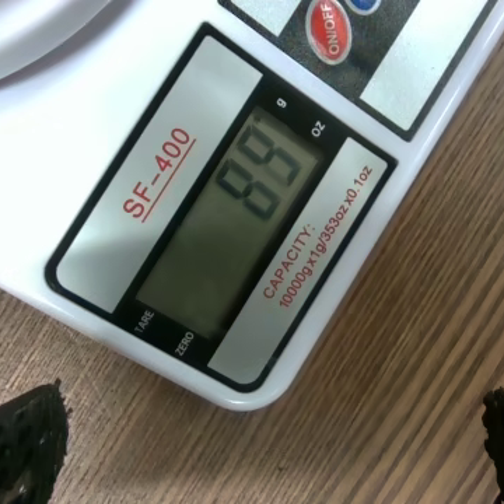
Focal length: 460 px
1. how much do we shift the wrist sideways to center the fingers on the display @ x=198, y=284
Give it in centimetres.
Maybe 2.0 cm to the left.
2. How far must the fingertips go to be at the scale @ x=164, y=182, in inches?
The fingertips are 2.2 in from the scale @ x=164, y=182.
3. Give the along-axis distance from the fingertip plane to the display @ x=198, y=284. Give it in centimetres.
About 2.0 cm, forward only.
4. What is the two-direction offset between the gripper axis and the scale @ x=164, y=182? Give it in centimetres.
The in-plane displacement from the gripper axis to the scale @ x=164, y=182 amounts to 2.7 cm to the left and 4.2 cm up.
